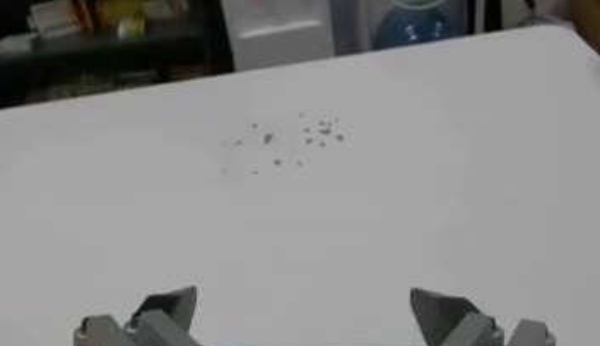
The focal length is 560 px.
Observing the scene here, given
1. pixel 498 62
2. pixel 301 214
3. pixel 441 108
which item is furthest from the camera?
pixel 498 62

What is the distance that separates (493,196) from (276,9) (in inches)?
50.32

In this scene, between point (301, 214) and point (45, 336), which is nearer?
point (45, 336)

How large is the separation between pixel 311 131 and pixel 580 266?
25.9 cm

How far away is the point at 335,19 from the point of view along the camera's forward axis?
1968mm

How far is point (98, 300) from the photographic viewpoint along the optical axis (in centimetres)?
39.9

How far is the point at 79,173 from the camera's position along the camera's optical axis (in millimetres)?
535

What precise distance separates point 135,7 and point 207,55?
330mm

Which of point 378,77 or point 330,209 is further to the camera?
point 378,77

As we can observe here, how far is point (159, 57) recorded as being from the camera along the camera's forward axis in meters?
1.967

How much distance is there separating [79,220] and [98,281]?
0.278ft

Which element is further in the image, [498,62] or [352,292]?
[498,62]

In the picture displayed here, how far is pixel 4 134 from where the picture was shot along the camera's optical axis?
62.2cm

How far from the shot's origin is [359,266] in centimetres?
39.1

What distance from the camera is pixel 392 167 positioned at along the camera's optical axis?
18.62 inches

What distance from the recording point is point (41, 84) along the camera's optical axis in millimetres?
2013

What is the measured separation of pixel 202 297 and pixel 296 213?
10.1 cm

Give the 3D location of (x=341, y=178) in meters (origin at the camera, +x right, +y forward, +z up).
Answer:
(0.034, 0.470, -0.005)

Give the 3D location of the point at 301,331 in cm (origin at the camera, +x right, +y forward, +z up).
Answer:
(0.1, 35.6, -10.0)

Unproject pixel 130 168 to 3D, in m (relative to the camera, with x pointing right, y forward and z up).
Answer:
(-0.162, 0.528, 0.004)

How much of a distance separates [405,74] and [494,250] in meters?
0.261

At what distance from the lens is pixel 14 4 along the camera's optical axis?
1.904 metres

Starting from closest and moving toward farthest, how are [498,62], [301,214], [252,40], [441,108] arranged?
[301,214] → [441,108] → [498,62] → [252,40]
